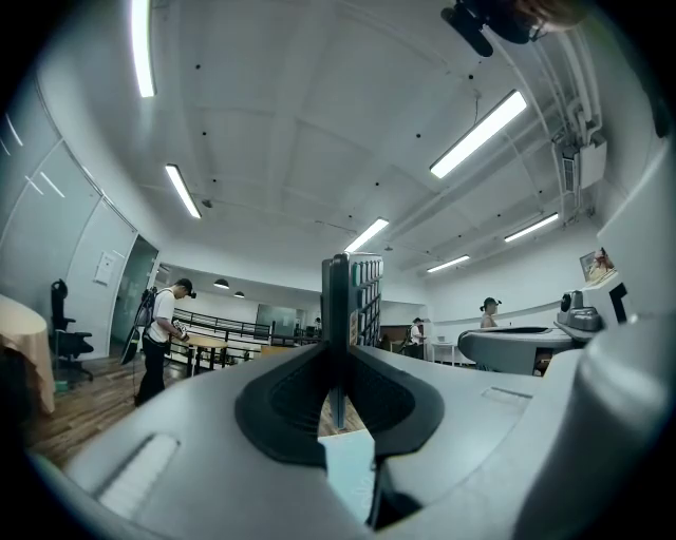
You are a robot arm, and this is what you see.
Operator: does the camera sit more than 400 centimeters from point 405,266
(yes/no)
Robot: yes
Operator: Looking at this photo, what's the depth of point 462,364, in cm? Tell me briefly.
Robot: From where the picture was taken, point 462,364 is about 385.1 centimeters away.
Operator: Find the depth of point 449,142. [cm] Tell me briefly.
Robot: Along the camera's viewing axis, point 449,142 is 166.3 centimeters out.
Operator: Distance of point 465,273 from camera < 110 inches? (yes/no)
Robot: no
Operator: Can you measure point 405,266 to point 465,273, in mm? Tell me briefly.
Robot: Measured in 3D, the distance from point 405,266 to point 465,273 is 2074 millimeters.
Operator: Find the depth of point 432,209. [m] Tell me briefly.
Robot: Point 432,209 sits 2.800 meters from the camera.
